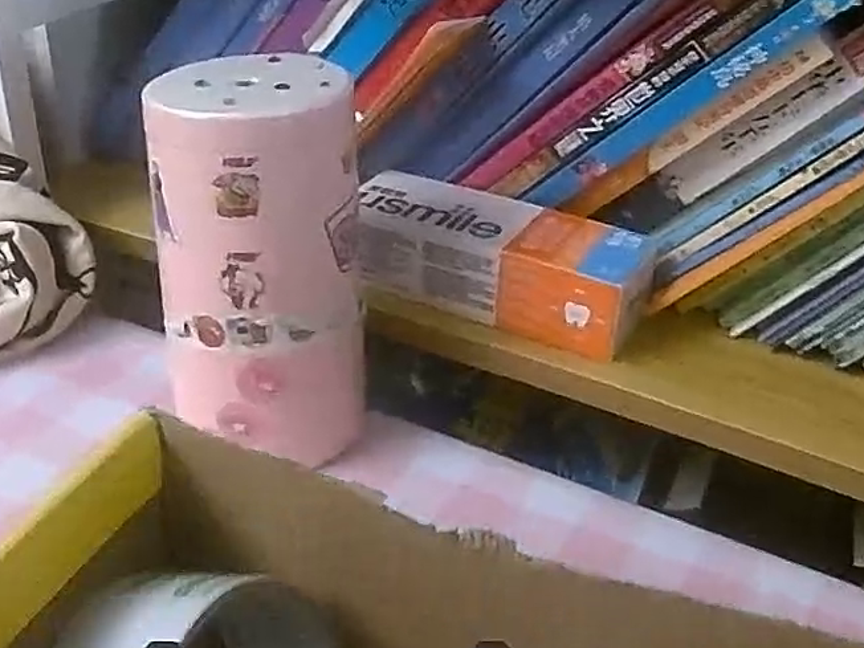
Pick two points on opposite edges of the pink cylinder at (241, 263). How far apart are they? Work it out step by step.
Physical size ≈ 7.9 cm
Edge pixels: (158, 270), (354, 254)
Size in pixels = sqrt((354 - 158)^2 + (270 - 254)^2) = 197 px
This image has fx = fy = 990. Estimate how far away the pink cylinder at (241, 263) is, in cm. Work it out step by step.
Depth = focal length * physical size / size in pixels = 990 * 7.9 / 197 = 39.7 cm
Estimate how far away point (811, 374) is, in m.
0.412
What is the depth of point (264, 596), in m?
0.259
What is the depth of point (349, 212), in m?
0.382
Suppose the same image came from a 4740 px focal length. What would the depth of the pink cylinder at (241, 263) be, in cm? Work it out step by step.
Depth = focal length * physical size / size in pixels = 4740 * 7.9 / 197 = 190.1 cm
